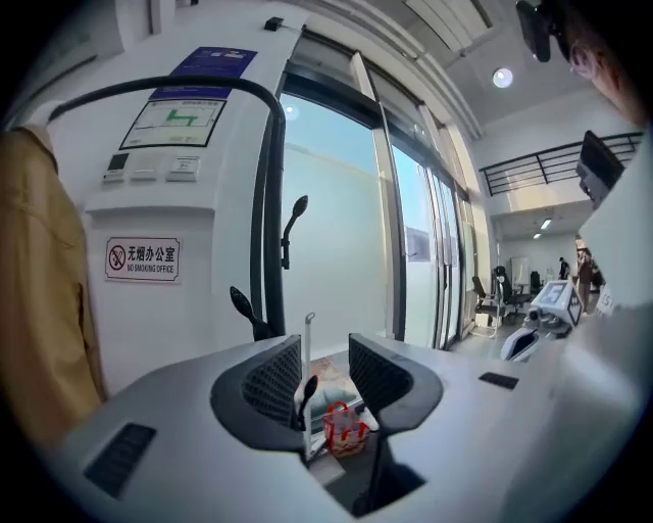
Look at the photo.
The depth at the spot at 335,300 is 34.6in.
The depth at the spot at 189,199 is 11.2in.
The spot at 423,234 has a depth from the camera of 52.4in.
The picture puts the spot at 206,162 at a depth of 11.9in.
